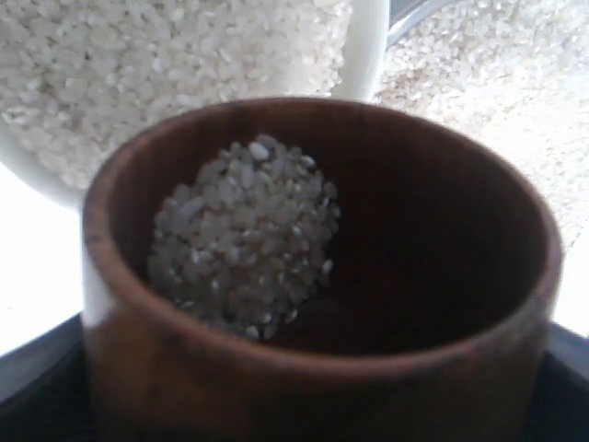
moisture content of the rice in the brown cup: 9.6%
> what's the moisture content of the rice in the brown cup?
9.6%
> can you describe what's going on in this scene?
a dark brown round cup fills the front of the view, with a small pile of white rice grains inside it. behind it there's a white round container full of rice on the left and more rice in another container on the right. the background is very bright and washed out.
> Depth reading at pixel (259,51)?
15.0cm
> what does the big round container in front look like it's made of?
it looks like it's made of dark reddish-brown wood.
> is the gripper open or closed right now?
can't tell from this view
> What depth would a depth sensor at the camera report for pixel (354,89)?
16.4cm
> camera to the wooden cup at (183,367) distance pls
5.6cm
